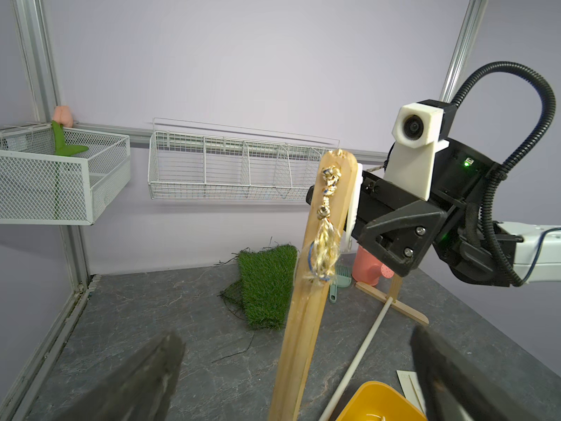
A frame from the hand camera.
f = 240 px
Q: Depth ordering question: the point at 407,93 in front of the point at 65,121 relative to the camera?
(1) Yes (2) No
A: (2)
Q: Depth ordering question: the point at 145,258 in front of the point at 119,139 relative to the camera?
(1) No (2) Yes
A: (1)
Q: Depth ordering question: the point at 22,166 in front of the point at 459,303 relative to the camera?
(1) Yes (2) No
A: (1)
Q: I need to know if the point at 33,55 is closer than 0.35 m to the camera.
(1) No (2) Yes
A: (1)
